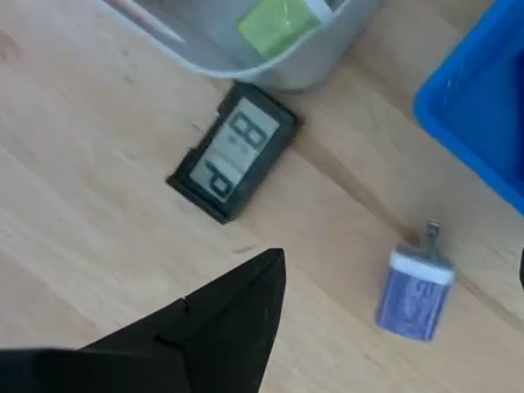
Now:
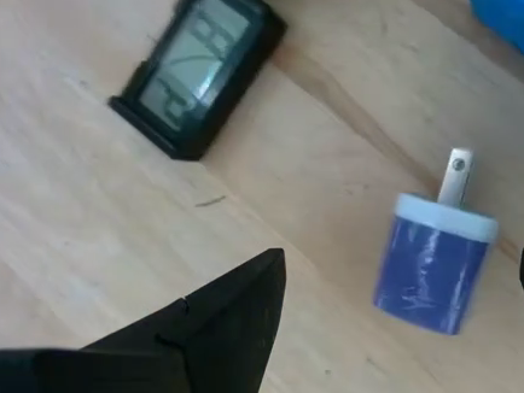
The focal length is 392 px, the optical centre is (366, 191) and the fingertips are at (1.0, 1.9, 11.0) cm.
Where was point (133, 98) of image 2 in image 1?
[185, 175]
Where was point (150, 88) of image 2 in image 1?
[199, 168]
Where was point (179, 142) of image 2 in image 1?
[225, 210]
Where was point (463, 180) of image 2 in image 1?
[435, 244]
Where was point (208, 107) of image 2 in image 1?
[247, 184]
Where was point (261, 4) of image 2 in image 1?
[288, 112]
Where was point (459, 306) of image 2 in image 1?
[432, 323]
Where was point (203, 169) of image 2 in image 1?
[238, 225]
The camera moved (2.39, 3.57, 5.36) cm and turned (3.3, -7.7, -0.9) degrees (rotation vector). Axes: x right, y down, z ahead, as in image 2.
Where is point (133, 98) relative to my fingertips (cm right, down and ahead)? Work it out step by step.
Same point in image 1: (185, 175)
Lens distortion: small
Without the rotation = (185, 175) rotated by (-3.3, 7.7, 0.9) degrees = (246, 196)
Disparity in x = 246 − 133 = 113 px
Pixels from centre = 246 − 366 = -120 px
Depth = (focal length × move right − pixels from centre × move ahead) / disparity = (392 × 2.39 − (-120) × 5.36) / 113 = (936.88 − (-643.2)) / 113 = 1580.08 / 113 = 14.0 cm
Right of the camera = (x − centre x) × depth / focal length = (133 − 366) × 14.0 / 392 = -8.3 cm
Down from the camera = (y − centre y) × depth / focal length = (98 − 191) × 14.0 / 392 = -3.3 cm
From the fingertips = (right, down, depth) − fingertips = (-8.3, -3.3, 14.0) − (1.0, 1.9, 11.0) = (-9.3, -5.2, 3.0) cm
If I closed now, would that point be between the fingertips? no
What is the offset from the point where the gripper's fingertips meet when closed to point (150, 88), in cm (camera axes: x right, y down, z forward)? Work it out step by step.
Same point in image 1: (199, 168)
Lens distortion: small
Without the rotation = (199, 168) rotated by (-3.3, 7.7, 0.9) degrees = (259, 189)
Disparity in x = 259 − 150 = 109 px
Pixels from centre = 259 − 366 = -107 px
Depth = (focal length × move right − pixels from centre × move ahead) / disparity = (392 × 2.39 − (-107) × 5.36) / 109 = (936.88 − (-573.52)) / 109 = 1510.4 / 109 = 13.9 cm
Right of the camera = (x − centre x) × depth / focal length = (150 − 366) × 13.9 / 392 = -7.7 cm
Down from the camera = (y − centre y) × depth / focal length = (88 − 191) × 13.9 / 392 = -3.7 cm
From the fingertips = (right, down, depth) − fingertips = (-7.7, -3.7, 13.9) − (1.0, 1.9, 11.0) = (-8.7, -5.6, 2.9) cm
If I closed now, would that point be between the fingertips? no
